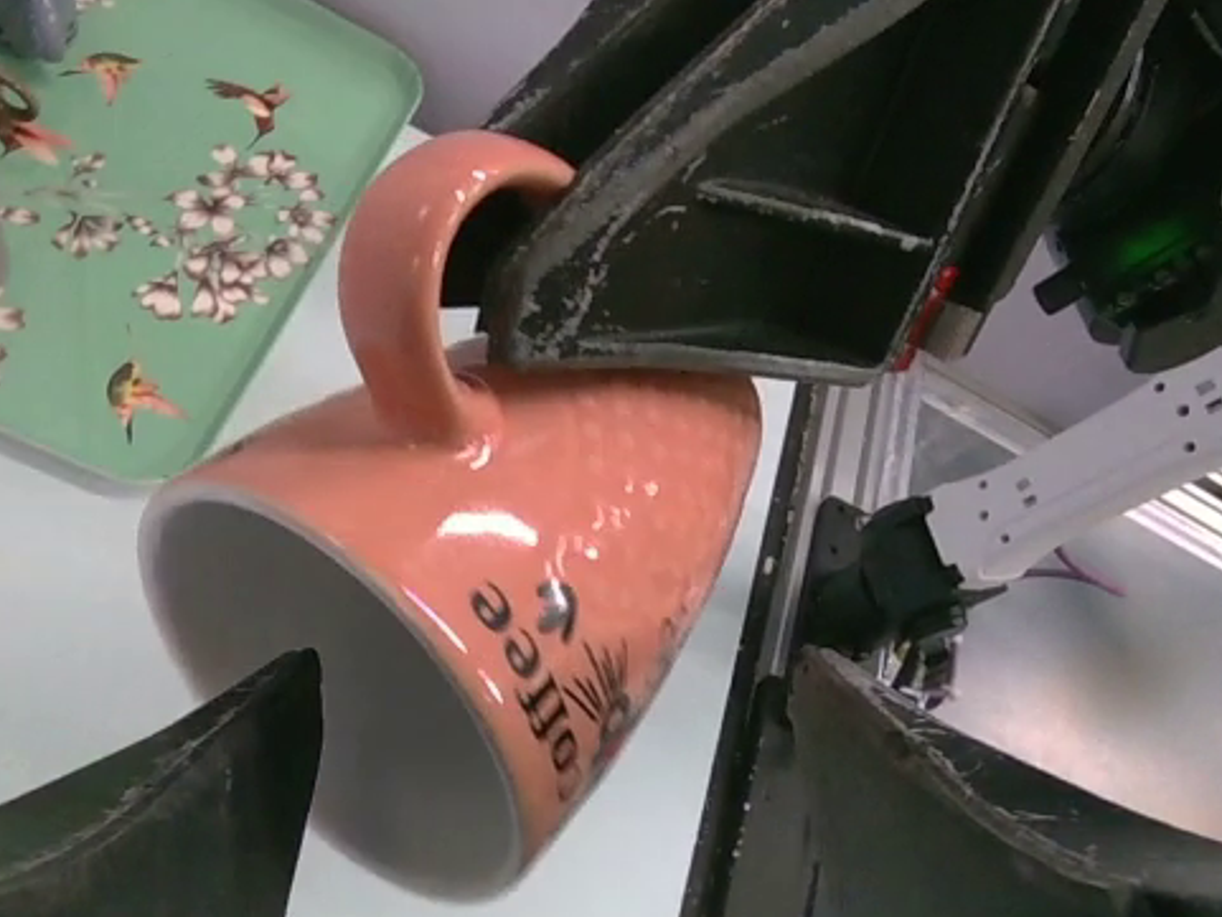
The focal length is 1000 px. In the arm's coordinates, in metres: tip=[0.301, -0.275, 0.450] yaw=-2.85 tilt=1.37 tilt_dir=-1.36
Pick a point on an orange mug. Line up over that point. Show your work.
Orange mug: at (494, 544)
Going straight down, the gripper lands at: (555, 671)
Gap right in the picture ≈ -0.019 m
Gap up in the picture ≈ 0.002 m
Picture right, in the arm's axes = (cos(yaw), sin(yaw)) = (cos(-2.85), sin(-2.85)) = (-0.958, -0.287)
Picture up, in the arm's axes = (-sin(yaw), cos(yaw)) = (0.287, -0.958)
Move = gap right × picture right + gap up × picture up = -0.019 × (-0.958, -0.287) + 0.002 × (0.287, -0.958) = (0.019, 0.004) m
Goal = tip + move = (0.301, -0.275) + (0.019, 0.004) = (0.320, -0.271) m
Distance to move = √(0.019² + 0.004²) = 0.019 m
Lined up to begin with (within 0.02 m)? 0.019 < 0.02, so yes
